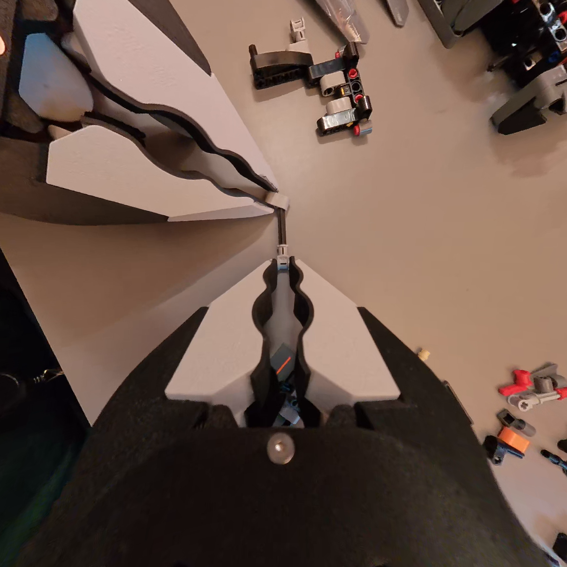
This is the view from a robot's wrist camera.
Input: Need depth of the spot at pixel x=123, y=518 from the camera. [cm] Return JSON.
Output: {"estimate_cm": 4.0}
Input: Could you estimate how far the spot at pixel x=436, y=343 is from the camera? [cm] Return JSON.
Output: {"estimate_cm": 15.7}
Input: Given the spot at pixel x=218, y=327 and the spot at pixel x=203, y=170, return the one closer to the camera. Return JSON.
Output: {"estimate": "spot at pixel x=218, y=327"}
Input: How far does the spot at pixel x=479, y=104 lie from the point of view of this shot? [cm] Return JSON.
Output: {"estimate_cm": 15.6}
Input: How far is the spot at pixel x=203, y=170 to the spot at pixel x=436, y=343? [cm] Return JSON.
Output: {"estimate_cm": 19.0}
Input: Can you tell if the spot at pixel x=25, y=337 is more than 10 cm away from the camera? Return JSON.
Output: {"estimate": true}
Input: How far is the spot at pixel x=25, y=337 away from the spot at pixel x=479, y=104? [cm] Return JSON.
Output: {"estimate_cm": 35.6}
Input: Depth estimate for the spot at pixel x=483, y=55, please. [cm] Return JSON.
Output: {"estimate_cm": 15.6}
